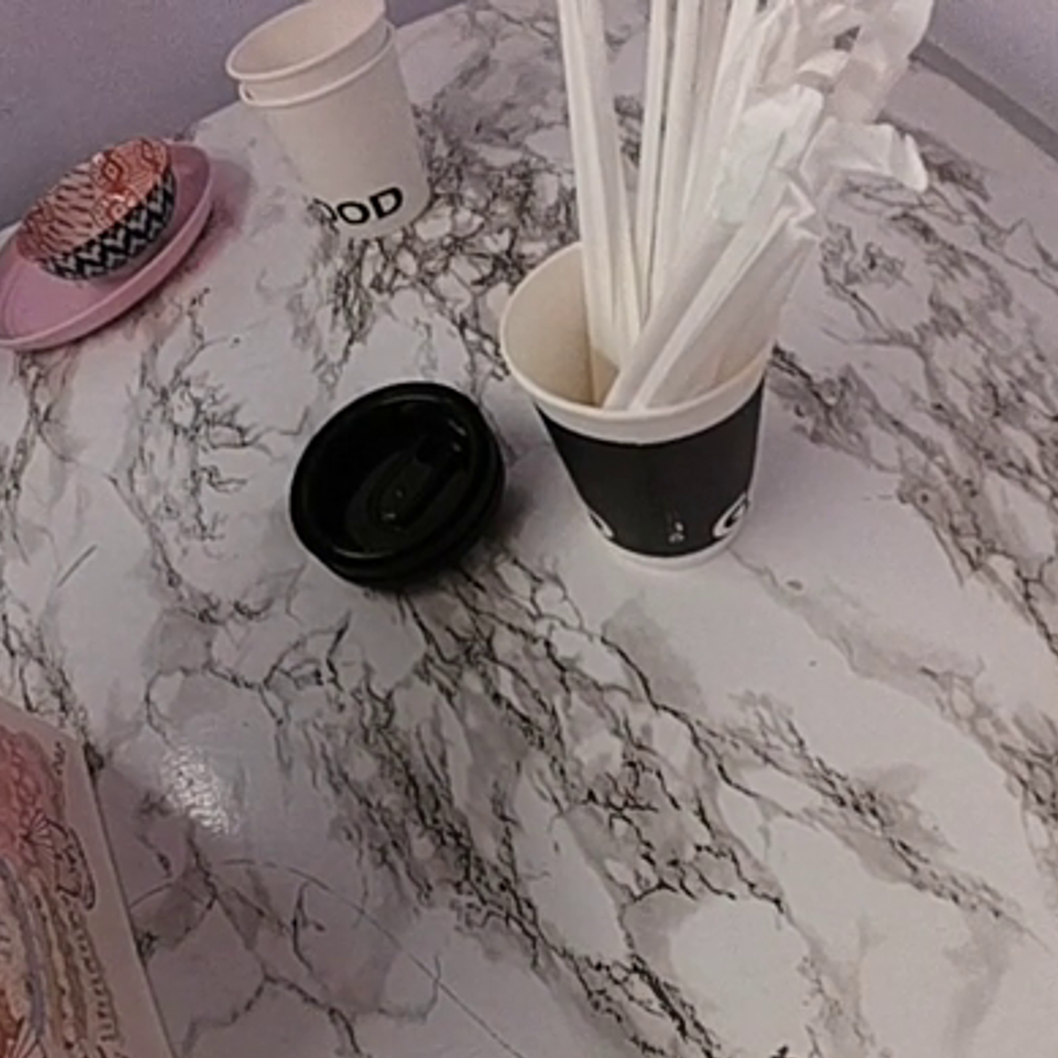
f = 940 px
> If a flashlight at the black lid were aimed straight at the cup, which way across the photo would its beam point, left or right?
right
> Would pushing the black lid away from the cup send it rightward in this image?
no
